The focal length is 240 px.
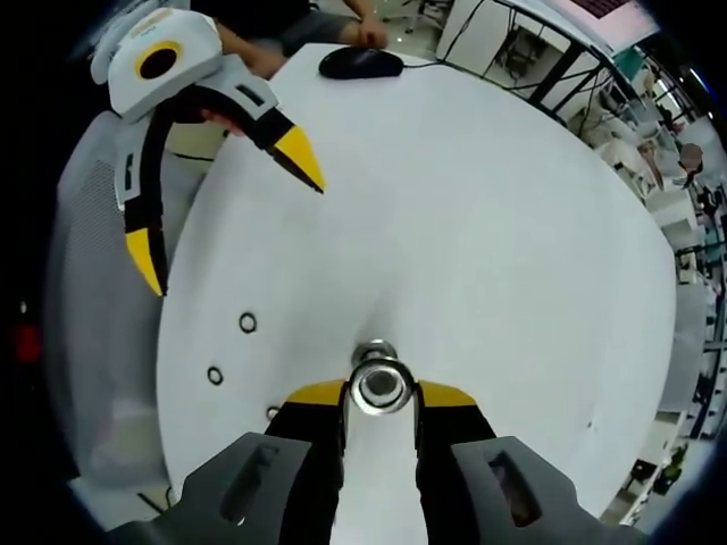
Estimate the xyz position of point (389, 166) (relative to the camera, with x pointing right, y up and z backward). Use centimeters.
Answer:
(1.8, 11.1, -22.2)

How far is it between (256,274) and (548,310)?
0.306 meters

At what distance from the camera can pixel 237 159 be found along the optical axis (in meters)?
0.213

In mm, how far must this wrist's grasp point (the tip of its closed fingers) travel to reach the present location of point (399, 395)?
13

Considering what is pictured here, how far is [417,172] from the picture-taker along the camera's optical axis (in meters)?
0.224

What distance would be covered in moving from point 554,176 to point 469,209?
0.175 m

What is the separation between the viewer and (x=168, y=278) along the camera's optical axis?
0.628 ft

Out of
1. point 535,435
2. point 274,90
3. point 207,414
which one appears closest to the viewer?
point 207,414

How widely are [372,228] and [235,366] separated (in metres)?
0.180

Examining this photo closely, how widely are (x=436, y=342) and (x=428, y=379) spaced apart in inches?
1.39

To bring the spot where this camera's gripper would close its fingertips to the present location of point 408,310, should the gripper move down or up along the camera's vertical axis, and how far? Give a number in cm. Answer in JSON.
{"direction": "up", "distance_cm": 3.3}

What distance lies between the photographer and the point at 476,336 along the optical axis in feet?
0.680

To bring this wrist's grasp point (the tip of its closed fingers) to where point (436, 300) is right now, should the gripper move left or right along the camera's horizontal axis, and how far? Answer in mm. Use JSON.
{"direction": "right", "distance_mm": 54}

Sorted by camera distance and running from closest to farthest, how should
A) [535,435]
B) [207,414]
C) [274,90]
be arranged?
1. [207,414]
2. [535,435]
3. [274,90]

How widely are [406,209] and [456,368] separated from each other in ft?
0.510

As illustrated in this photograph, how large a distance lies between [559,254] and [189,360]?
0.432 m

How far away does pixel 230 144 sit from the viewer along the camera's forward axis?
21.4 cm

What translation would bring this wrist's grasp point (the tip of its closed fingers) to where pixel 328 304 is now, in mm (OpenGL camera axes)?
(-40, 39, -76)

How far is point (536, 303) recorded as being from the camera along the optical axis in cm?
21.7

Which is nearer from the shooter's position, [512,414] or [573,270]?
[512,414]

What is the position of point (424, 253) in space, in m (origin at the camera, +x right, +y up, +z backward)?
(0.048, 0.022, -0.213)

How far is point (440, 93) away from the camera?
0.244m

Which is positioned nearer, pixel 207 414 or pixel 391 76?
pixel 207 414

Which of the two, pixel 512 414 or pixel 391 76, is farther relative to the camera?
pixel 391 76

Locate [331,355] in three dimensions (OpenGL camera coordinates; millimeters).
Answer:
(-34, -67, -196)

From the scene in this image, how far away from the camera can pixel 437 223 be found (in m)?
0.218

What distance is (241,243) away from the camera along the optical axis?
20.2 cm
